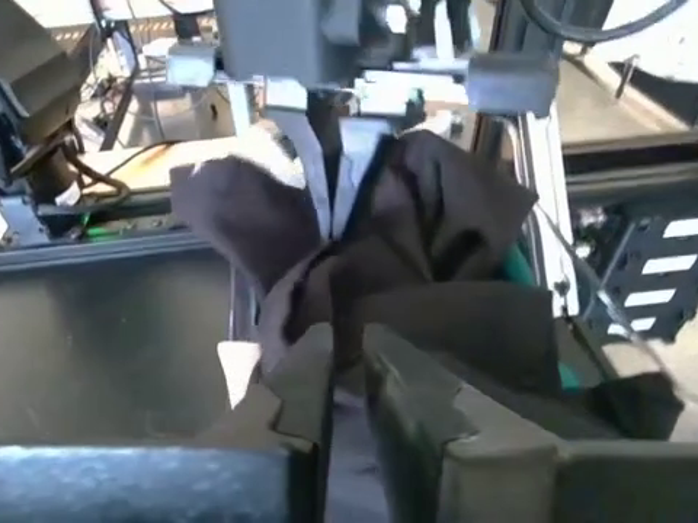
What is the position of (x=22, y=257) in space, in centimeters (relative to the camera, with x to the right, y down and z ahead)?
(-25.4, -0.3, 34.4)

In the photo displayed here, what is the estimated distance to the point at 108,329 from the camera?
11.99 inches

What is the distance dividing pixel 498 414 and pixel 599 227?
0.397m

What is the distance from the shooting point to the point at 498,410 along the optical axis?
68 mm

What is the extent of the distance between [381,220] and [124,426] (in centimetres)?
18.3

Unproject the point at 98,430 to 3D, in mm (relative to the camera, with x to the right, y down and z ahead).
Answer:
(-141, 95, 251)

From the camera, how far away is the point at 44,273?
34.6 cm

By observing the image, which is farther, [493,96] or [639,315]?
[639,315]

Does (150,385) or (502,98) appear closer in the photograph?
(502,98)

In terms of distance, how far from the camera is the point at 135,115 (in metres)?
2.191

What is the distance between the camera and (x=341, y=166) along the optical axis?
0.762ft

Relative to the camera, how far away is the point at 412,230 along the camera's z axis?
23.9 centimetres

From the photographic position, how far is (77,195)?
358 millimetres

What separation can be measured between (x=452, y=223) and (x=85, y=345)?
0.243m

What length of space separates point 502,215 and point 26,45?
0.994ft

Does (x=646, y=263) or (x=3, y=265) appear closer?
(x=3, y=265)

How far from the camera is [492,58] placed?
0.175m
